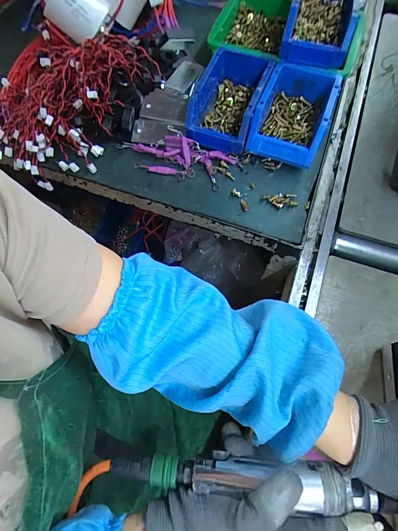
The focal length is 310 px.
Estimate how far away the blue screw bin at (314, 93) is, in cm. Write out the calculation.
Edge pixels: (306, 66), (278, 161)
Physical size ≈ 16.3 cm
Size in pixels = √((306 - 278)² + (161 - 66)²) = 99 px
Depth = focal length × physical size / size in pixels = 310 × 16.3 / 99 = 51.0 cm
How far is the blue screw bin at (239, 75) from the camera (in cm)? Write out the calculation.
Edge pixels: (243, 52), (207, 148)
Physical size ≈ 17.4 cm
Size in pixels = √((243 - 207)² + (148 - 52)²) = 103 px
Depth = focal length × physical size / size in pixels = 310 × 17.4 / 103 = 52.4 cm
